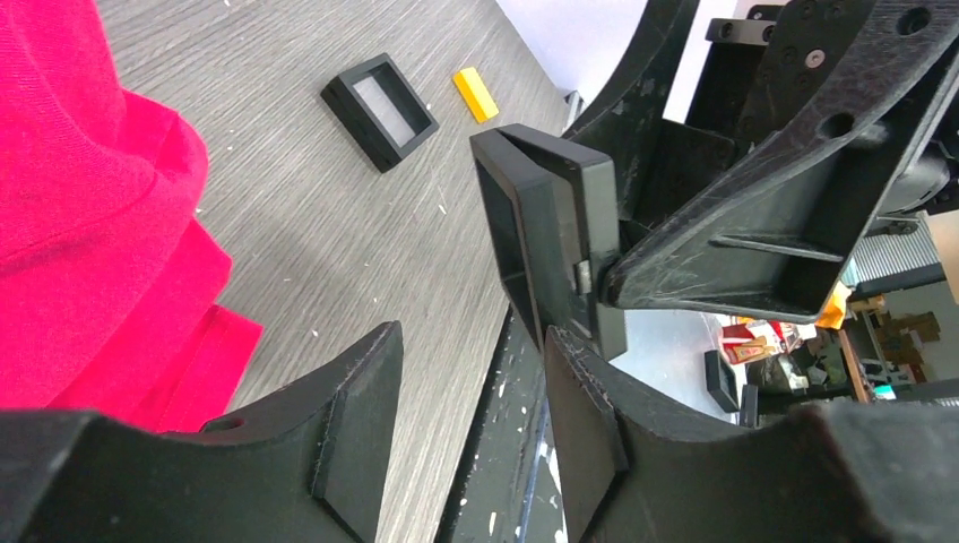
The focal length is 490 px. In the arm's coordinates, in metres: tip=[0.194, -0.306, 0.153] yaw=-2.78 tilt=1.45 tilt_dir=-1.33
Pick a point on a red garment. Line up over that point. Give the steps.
Red garment: pixel (114, 266)
Going straight down, the gripper lands at: (262, 416)
Gap right in the image ≈ -0.083 m
Gap up in the image ≈ 0.021 m
Image right, in the arm's axes = (cos(yaw), sin(yaw)) = (cos(-2.78), sin(-2.78)) = (-0.935, -0.354)
Image up, in the arm's axes = (-sin(yaw), cos(yaw)) = (0.354, -0.935)
Move = gap right · image right + gap up · image up = -0.083 · (-0.935, -0.354) + 0.021 · (0.354, -0.935) = (0.085, 0.010) m
New position = tip + move = (0.194, -0.306) + (0.085, 0.010) = (0.279, -0.296) m
Length of the move = √(0.085² + 0.010²) = 0.086 m
Lined up to begin with (within 0.02 m)? 0.086 ≥ 0.02, so no
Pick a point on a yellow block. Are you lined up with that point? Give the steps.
Yellow block: pixel (467, 79)
Going straight down, the gripper lands at: (262, 416)
Gap right in the image ≈ 0.117 m
Gap up in the image ≈ 0.335 m
Image right, in the arm's axes = (cos(yaw), sin(yaw)) = (cos(-2.78), sin(-2.78)) = (-0.935, -0.354)
Image up, in the arm's axes = (-sin(yaw), cos(yaw)) = (0.354, -0.935)
Move = gap right · image right + gap up · image up = 0.117 · (-0.935, -0.354) + 0.335 · (0.354, -0.935) = (0.009, -0.355) m
New position = tip + move = (0.194, -0.306) + (0.009, -0.355) = (0.203, -0.661) m
Length of the move = √(0.009² + (-0.355)²) = 0.355 m
Lined up (within 0.02 m)? 0.355 ≥ 0.02, so no
